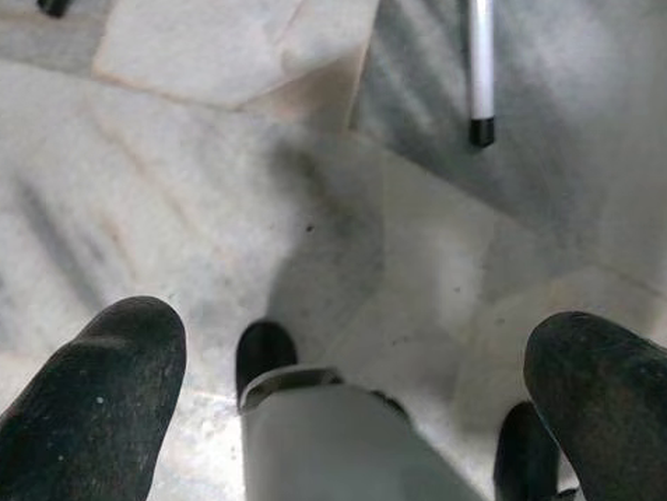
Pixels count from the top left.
1. Less than 100 centimeters between the lens and the surface at 306,32?
(A) No (B) Yes
B
2. what is distance of the surface at 439,202 to the camera
(A) 65.8 centimeters (B) 210.1 centimeters (C) 36.8 centimeters (D) 117.6 centimeters
A
3. What depth does the camera see the surface at 625,241 at?
(A) 67.4 centimeters (B) 31.1 centimeters
A
4. How much further from the camera does the surface at 104,220 appear to be than the surface at 547,416?
(A) 103.4 centimeters (B) 26.4 centimeters (C) 13.4 centimeters (D) 52.3 centimeters
D
